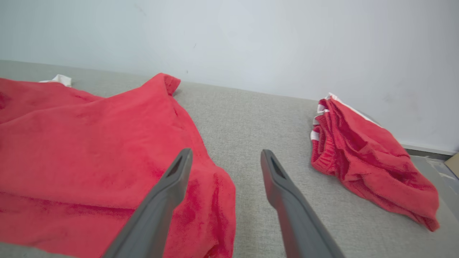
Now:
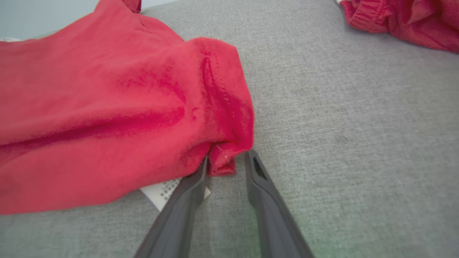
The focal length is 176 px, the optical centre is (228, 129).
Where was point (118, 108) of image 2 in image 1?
hidden
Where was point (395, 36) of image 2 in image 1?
[338, 180]
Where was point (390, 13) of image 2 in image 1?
[335, 169]
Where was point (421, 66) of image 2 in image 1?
[348, 209]
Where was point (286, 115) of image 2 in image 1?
[256, 227]
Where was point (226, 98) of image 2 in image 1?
[223, 215]
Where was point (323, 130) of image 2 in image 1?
[274, 245]
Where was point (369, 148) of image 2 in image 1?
out of view
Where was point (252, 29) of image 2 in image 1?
[250, 145]
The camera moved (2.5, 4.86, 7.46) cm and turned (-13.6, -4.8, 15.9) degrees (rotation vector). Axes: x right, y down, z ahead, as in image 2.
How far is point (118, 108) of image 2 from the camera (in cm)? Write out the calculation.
In image 1: hidden, so can't triangulate
Depth ≈ 10.0 cm
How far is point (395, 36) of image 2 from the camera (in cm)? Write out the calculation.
In image 1: (338, 180)
Lens distortion: too large to triangulate
Depth ≈ 13.9 cm
